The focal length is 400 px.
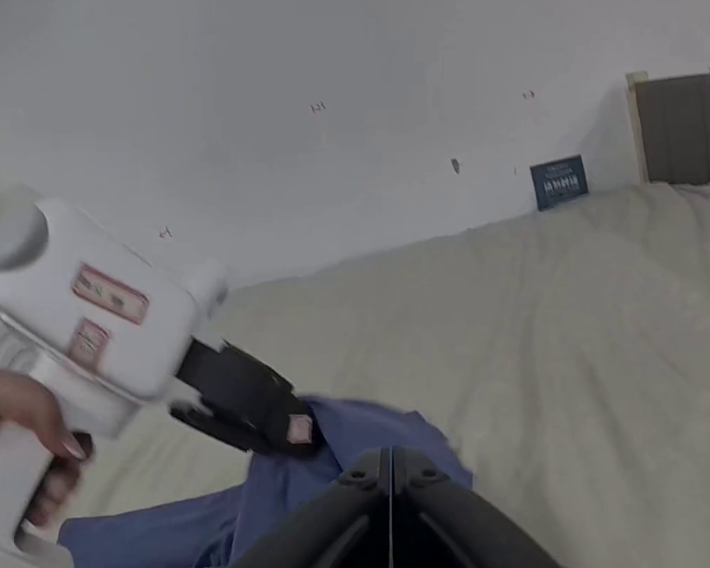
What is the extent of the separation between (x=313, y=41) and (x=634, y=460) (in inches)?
47.83

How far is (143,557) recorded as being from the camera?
1.083 ft

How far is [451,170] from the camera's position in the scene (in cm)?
112.8

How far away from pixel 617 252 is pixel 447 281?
0.33m

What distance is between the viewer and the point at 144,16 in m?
1.03

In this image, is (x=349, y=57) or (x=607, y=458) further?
(x=349, y=57)

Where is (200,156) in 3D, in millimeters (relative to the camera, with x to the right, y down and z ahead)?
(-502, -406, 1186)

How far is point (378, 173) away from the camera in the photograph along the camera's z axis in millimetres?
1155

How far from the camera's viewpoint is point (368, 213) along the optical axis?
119.8 cm

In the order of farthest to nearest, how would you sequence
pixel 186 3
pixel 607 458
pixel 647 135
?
1. pixel 186 3
2. pixel 647 135
3. pixel 607 458

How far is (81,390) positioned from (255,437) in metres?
0.11

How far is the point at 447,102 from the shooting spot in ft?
3.48

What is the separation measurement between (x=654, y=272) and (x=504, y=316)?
0.26 meters

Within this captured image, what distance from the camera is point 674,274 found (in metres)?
0.48

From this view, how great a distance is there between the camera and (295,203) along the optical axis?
121.1 centimetres

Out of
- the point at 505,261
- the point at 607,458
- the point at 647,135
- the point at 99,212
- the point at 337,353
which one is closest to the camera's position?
the point at 607,458

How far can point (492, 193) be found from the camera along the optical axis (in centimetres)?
113.8

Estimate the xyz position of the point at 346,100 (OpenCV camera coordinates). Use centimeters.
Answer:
(-3.2, -53.6, 108.7)

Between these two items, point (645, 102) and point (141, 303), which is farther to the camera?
point (645, 102)

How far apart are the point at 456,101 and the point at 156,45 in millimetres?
984

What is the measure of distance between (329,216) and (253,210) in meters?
0.25

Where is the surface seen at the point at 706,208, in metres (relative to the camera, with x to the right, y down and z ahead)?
(0.707, -0.158, 0.586)

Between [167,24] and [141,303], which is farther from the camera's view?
[167,24]
